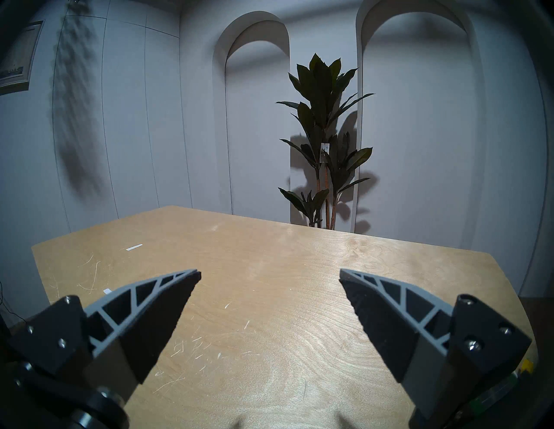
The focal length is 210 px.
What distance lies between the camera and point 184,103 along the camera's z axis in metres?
2.031

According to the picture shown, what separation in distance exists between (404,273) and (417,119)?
1.400 m

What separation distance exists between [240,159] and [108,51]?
58.88 inches

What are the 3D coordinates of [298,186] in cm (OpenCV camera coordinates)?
(21.3, -20.9, 167.7)

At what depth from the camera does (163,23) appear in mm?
1658

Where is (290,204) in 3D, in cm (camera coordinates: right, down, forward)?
(15.7, -6.9, 176.9)

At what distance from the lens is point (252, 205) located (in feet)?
7.171

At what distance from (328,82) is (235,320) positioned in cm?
126.2

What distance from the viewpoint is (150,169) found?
6.145 feet

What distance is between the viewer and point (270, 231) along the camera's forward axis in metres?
0.625

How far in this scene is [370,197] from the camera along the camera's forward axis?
1.590 m

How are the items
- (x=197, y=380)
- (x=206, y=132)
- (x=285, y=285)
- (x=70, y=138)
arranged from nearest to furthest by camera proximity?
(x=197, y=380) → (x=285, y=285) → (x=70, y=138) → (x=206, y=132)

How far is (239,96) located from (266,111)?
1.170ft

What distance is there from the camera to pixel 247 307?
31.5 cm

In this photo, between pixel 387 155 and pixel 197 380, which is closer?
pixel 197 380

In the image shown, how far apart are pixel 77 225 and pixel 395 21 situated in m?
2.768

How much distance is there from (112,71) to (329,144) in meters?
1.813

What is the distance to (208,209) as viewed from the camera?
2.268 m

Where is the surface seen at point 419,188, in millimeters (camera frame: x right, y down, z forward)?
(1049, -172, 1395)

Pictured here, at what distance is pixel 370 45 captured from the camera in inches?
51.84

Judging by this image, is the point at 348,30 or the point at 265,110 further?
the point at 265,110

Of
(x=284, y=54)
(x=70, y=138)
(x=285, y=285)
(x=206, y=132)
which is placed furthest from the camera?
(x=206, y=132)

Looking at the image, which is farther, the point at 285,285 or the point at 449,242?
the point at 449,242
